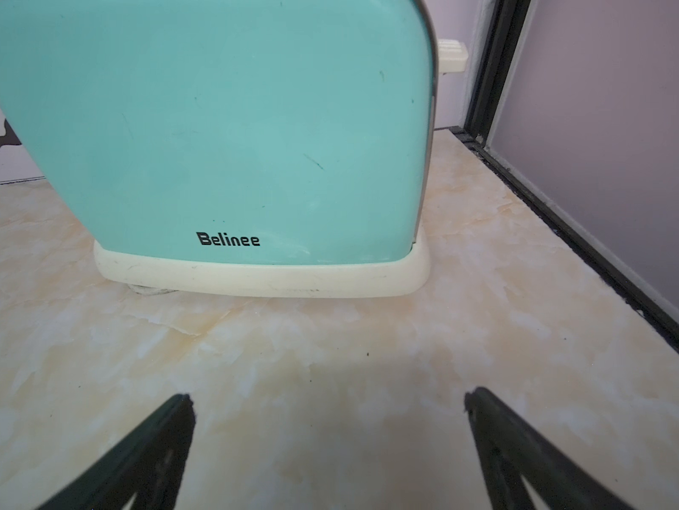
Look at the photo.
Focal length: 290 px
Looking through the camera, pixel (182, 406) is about 9.0 cm away.
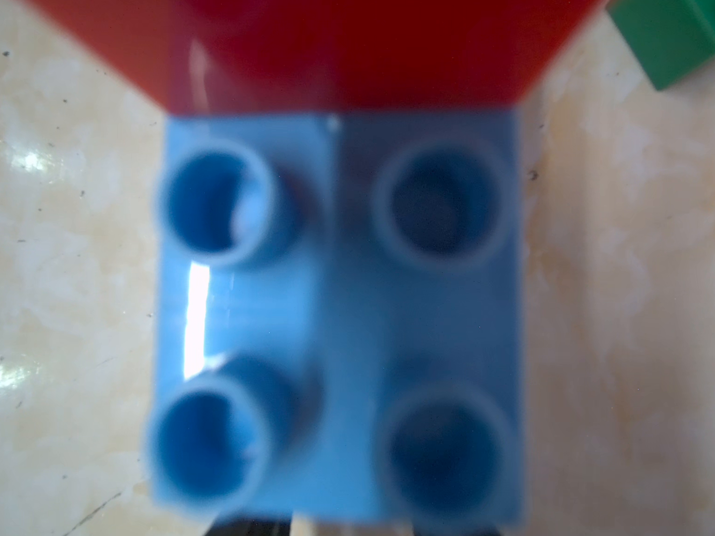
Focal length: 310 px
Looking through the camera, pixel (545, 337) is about 10.0 cm away.
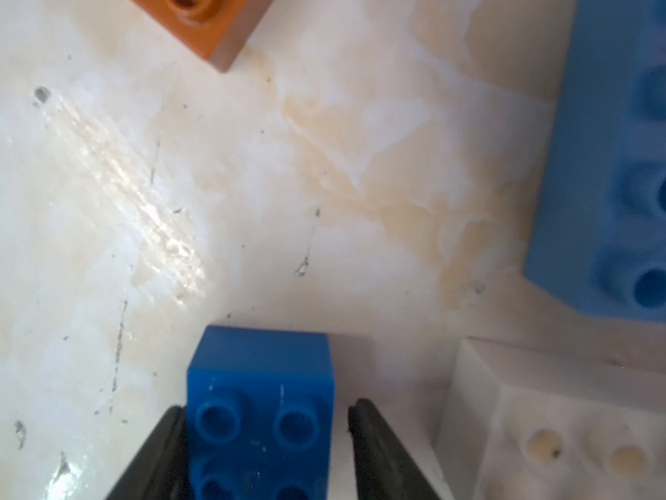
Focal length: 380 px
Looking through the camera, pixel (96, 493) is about 10.7 cm away.
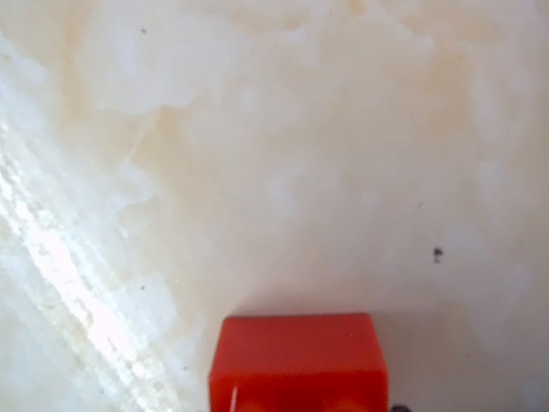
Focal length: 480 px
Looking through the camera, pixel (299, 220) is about 10.1 cm away.
